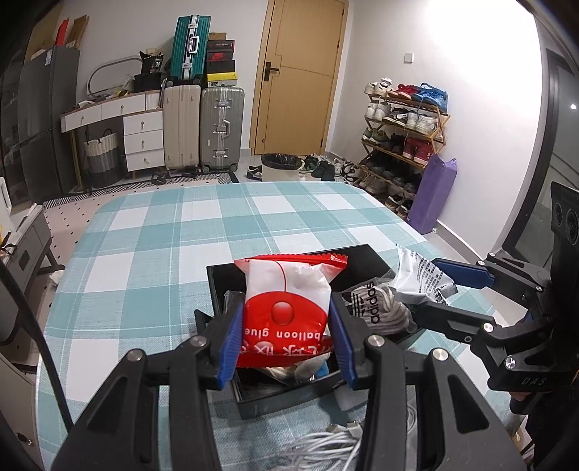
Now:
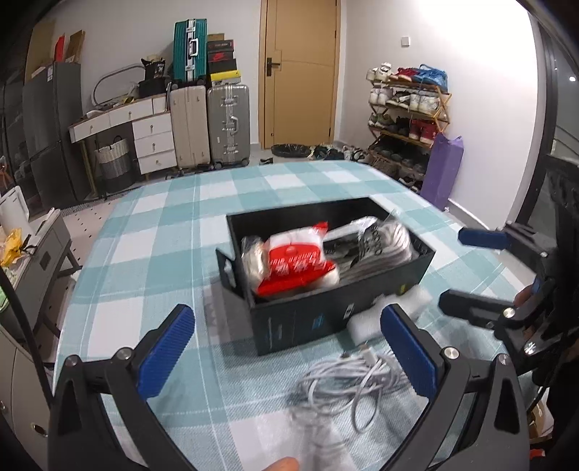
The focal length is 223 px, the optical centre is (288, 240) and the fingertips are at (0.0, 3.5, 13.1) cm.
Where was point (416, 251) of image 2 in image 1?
[414, 322]
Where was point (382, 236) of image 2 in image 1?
[380, 298]
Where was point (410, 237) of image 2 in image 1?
[410, 310]
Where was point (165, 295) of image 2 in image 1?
[142, 340]
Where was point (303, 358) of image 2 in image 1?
[287, 422]
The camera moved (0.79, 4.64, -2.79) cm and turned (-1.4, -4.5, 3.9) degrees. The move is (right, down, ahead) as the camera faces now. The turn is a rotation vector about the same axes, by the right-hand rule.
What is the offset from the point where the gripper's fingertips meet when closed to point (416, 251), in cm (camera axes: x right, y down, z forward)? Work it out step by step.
In image 1: (414, 322)
Lens distortion: too large to triangulate
Depth by eye ≈ 19.7 cm
Right of the camera ≈ 12.8 cm
Down from the camera ≈ 1.1 cm
Offset = (right, down, depth) − fingertips = (12.8, 1.1, 19.7) − (0.0, 3.5, 13.1) = (12.8, -2.4, 6.6) cm
Between the fingers? no
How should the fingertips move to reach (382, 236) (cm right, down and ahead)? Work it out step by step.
In image 1: (380, 298)
Lens distortion: too large to triangulate
Depth by eye ≈ 20.7 cm
Right of the camera ≈ 9.3 cm
Down from the camera ≈ -0.5 cm
Offset = (right, down, depth) − fingertips = (9.3, -0.5, 20.7) − (0.0, 3.5, 13.1) = (9.3, -4.0, 7.6) cm
Between the fingers? no
